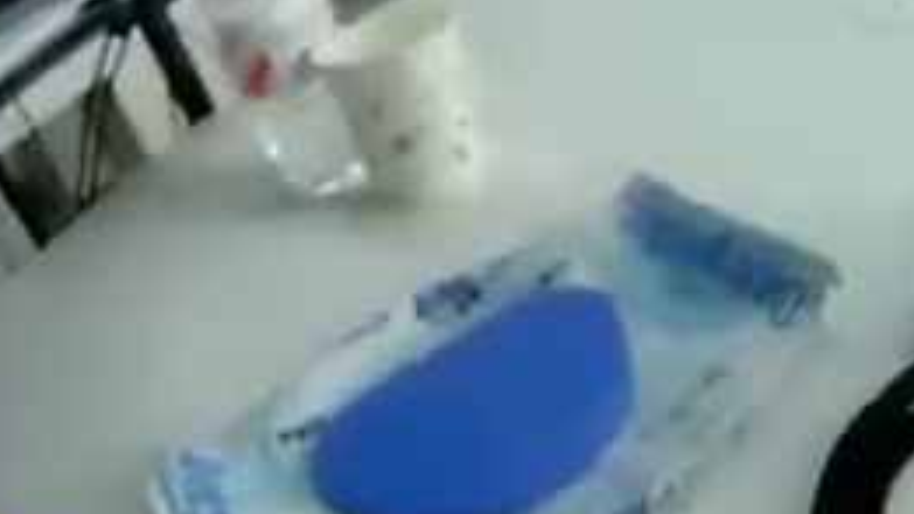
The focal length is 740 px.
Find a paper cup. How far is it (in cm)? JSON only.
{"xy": [397, 75], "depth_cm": 29.3}
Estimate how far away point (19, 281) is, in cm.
45.1
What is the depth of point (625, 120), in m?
0.360
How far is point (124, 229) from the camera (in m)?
0.447
